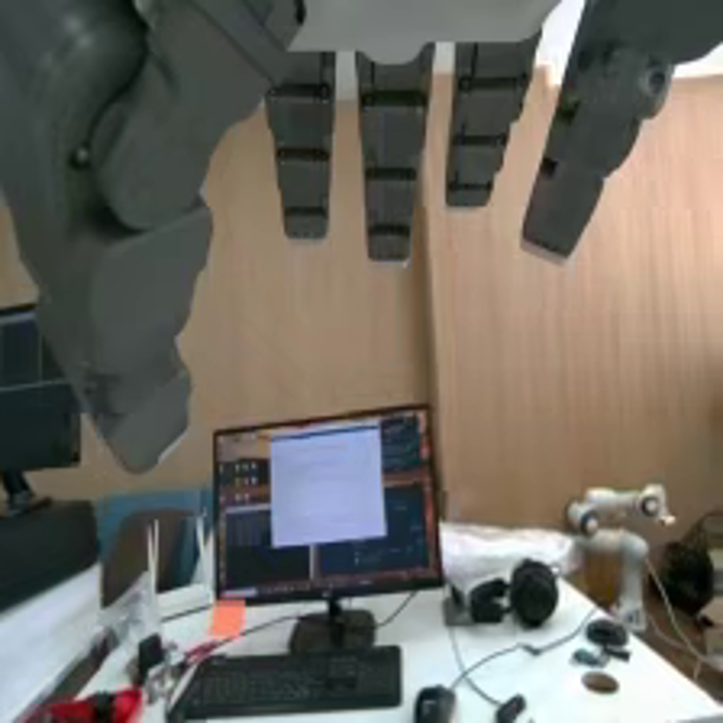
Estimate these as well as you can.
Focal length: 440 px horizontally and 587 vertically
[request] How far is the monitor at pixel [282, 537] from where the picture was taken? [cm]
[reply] About 105.2 cm
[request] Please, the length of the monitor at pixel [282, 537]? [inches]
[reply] About 20.8 in
